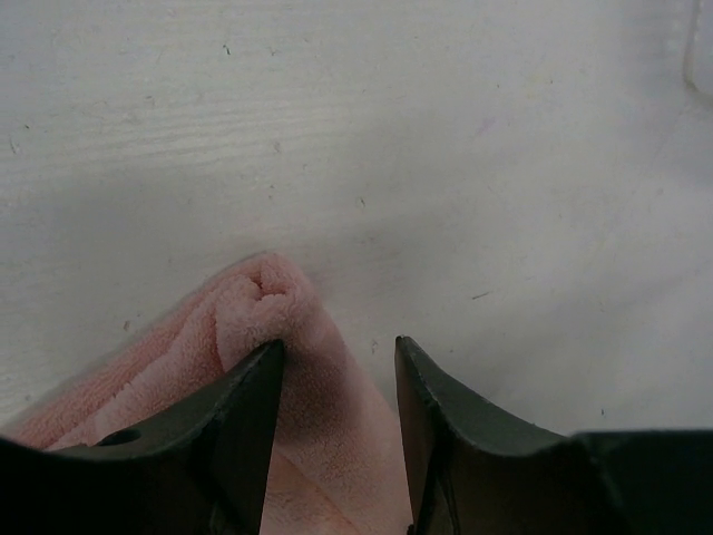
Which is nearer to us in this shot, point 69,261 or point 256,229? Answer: point 69,261
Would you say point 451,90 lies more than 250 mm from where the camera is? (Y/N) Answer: N.
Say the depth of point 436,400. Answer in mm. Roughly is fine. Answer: 89 mm from the camera.
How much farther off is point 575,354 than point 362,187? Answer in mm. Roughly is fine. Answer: Roughly 80 mm farther from the camera.
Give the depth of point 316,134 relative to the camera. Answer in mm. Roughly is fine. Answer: It's 172 mm away.
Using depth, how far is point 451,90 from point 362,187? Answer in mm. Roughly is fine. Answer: Roughly 62 mm.
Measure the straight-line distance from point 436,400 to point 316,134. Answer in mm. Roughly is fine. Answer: 120 mm or so.
